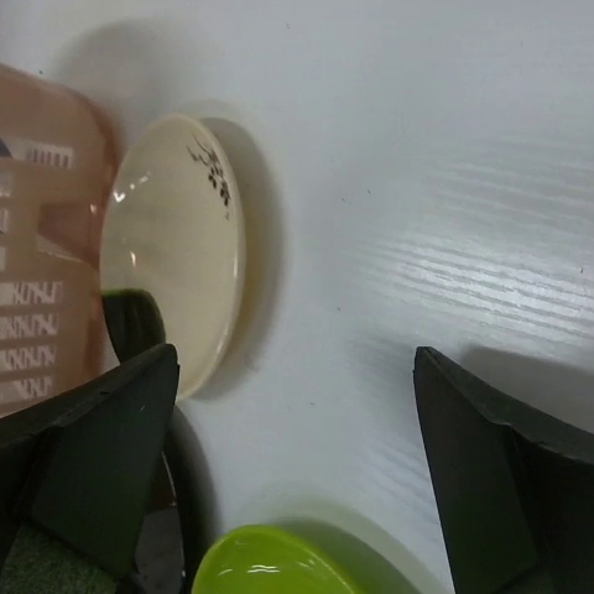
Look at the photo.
Distance from the fingertips to the dish rack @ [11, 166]: 0.23m.
Between the lime green plate @ [256, 559] and the cream plate @ [173, 223], the end-of-arm tool is nearest to the lime green plate.
